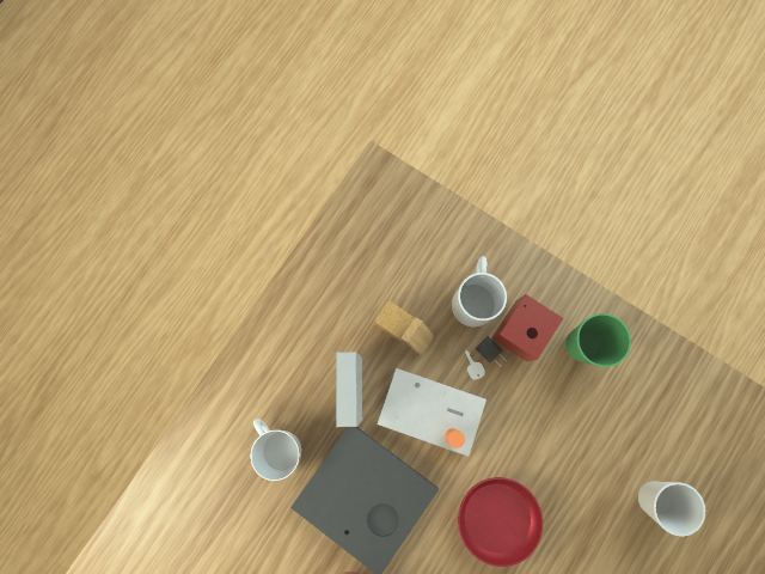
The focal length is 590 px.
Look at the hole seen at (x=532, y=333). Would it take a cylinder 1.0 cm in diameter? Yes
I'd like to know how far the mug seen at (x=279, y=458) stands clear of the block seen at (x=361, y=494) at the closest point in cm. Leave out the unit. 3.1
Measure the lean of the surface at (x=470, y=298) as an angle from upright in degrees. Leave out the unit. 90
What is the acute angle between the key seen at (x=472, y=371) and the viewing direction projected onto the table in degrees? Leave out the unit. 21
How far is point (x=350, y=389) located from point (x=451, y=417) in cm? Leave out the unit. 22.5
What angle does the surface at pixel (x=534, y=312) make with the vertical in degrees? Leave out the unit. 90
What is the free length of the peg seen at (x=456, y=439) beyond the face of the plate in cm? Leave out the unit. 5.4
